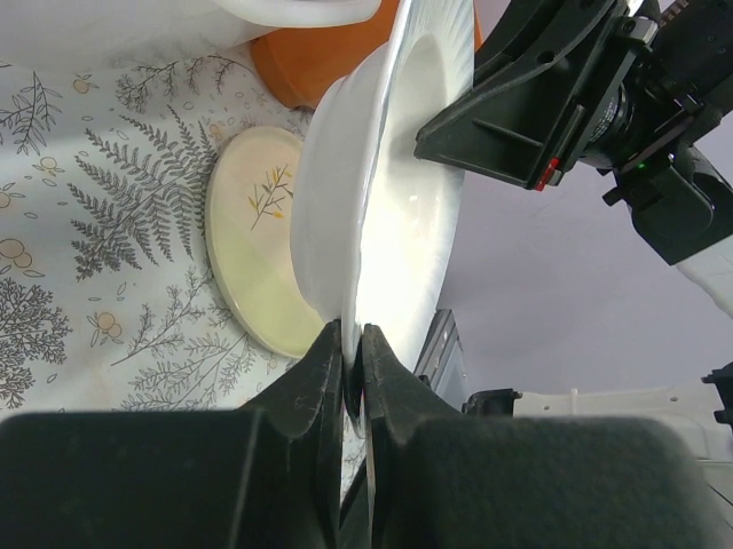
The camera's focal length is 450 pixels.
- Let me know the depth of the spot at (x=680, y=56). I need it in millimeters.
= 261
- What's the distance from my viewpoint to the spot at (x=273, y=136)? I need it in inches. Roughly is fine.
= 16
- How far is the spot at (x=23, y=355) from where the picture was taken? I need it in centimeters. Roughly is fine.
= 22
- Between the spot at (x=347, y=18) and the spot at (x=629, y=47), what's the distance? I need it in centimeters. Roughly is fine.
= 15
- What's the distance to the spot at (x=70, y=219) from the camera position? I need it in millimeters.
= 245
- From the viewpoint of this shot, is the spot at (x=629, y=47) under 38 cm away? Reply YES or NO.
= YES
